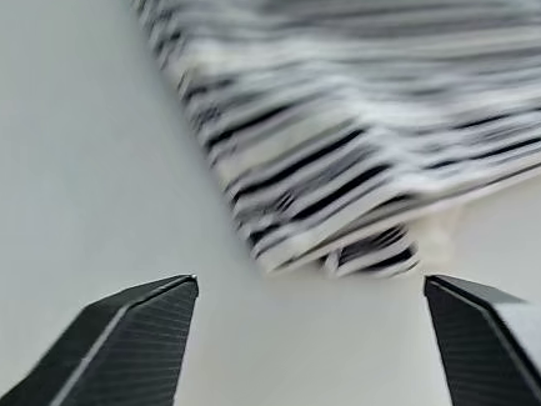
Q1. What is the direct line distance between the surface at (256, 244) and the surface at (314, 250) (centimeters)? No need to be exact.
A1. 2 centimeters

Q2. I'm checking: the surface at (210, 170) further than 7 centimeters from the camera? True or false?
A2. True

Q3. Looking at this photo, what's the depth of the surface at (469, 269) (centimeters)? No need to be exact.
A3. Close to 15 centimeters.

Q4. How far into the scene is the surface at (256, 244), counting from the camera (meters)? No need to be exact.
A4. It's about 0.14 meters away.

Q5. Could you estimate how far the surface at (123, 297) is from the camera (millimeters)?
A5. Its depth is about 78 millimeters.

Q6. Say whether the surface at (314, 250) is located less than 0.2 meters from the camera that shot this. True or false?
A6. True

